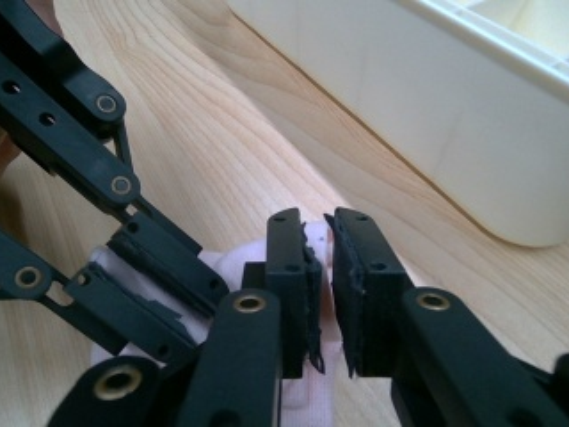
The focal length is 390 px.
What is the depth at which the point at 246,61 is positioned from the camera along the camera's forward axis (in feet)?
0.835

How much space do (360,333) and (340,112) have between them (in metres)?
0.176

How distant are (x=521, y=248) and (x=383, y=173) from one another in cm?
7.0

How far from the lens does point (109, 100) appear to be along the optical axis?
0.105m

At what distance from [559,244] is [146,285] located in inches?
6.78

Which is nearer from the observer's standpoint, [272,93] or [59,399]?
[59,399]

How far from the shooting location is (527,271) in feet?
0.532

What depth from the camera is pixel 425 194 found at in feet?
0.613

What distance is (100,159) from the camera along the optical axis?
100 mm

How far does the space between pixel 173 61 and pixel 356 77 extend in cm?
12.7

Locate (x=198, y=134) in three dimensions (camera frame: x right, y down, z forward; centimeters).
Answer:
(-4.7, -4.3, 21.0)

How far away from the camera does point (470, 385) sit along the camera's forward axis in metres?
0.045

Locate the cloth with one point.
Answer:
(304, 397)

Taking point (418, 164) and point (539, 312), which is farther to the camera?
point (418, 164)

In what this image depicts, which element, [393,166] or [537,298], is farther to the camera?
[393,166]

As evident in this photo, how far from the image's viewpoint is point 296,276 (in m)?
0.065

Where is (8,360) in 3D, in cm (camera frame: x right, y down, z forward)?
(-9.8, 5.2, 13.6)

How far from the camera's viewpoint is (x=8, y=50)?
9.7 centimetres
